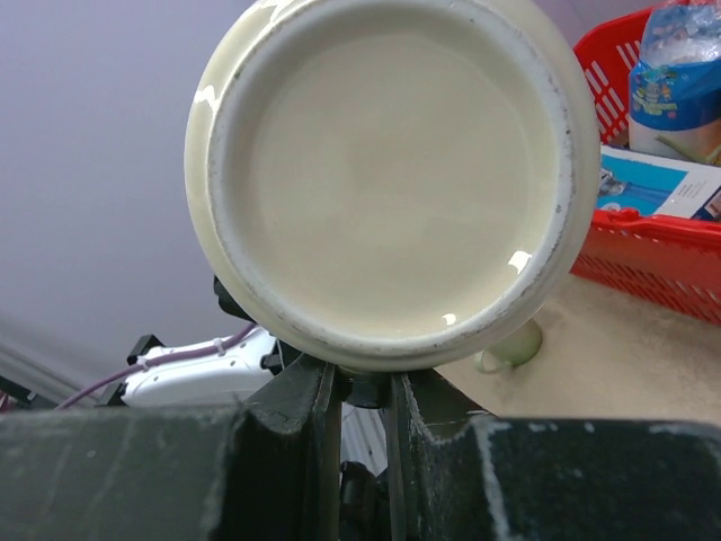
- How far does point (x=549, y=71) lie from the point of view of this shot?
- 7.6 centimetres
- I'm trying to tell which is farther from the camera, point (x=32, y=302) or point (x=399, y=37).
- point (x=32, y=302)
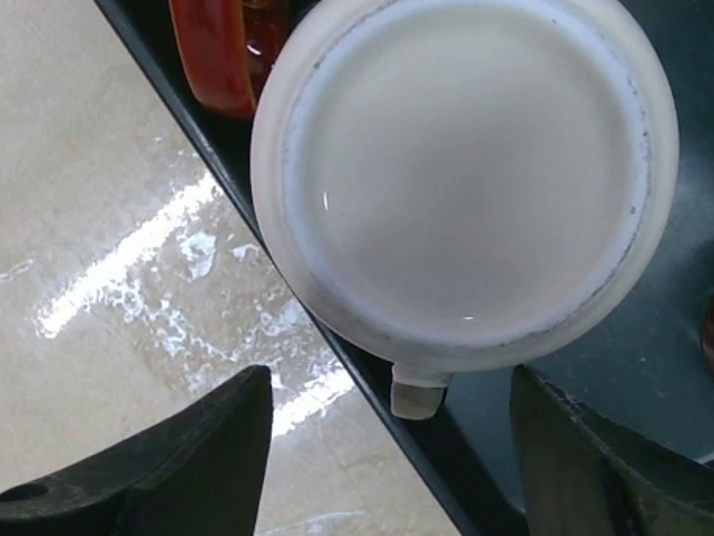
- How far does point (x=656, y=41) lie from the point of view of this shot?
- 18.2 centimetres
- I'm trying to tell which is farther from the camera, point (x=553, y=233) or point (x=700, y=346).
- point (x=700, y=346)
